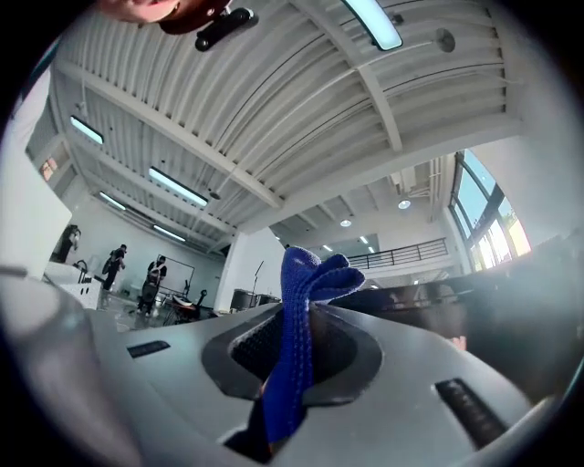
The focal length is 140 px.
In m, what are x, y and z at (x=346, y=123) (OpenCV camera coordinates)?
(0.544, -1.222, 1.226)

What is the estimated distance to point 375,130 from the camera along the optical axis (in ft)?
3.999

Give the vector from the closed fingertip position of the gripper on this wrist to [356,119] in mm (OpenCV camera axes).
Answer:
(650, -1294, 1060)

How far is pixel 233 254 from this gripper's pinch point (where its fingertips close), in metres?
3.267

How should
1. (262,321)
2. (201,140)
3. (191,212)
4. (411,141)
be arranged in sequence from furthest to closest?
(191,212), (201,140), (411,141), (262,321)

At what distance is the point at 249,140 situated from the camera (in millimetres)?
1496

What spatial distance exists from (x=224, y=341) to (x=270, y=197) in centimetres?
228.5

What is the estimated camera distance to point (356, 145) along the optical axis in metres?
1.425

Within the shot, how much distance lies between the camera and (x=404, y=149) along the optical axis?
1.171 meters

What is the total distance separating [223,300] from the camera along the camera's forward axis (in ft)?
8.365

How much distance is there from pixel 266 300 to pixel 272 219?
2353 millimetres

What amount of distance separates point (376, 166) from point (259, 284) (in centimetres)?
346.3

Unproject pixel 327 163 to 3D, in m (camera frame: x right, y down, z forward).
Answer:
(0.410, -0.958, 1.719)

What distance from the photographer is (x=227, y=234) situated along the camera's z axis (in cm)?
360.1

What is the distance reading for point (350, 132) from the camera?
1.305 m

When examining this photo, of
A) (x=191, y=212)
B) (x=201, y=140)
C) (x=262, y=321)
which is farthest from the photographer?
(x=191, y=212)

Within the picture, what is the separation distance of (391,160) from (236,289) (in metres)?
3.559

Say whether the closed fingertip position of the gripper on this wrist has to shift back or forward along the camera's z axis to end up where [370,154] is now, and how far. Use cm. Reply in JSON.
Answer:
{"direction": "forward", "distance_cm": 136.3}

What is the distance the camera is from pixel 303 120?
1.268 m

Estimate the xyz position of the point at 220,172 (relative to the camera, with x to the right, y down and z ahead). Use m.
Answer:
(-1.232, -1.002, 1.957)

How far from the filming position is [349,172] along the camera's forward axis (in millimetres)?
1636

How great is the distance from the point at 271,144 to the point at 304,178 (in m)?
0.684

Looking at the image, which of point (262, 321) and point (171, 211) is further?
point (171, 211)

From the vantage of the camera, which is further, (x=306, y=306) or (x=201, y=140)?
(x=201, y=140)

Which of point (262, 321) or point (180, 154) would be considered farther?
point (180, 154)

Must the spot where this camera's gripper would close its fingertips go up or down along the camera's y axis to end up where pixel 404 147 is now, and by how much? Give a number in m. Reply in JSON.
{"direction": "up", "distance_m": 1.049}

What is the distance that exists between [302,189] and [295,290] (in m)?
2.195
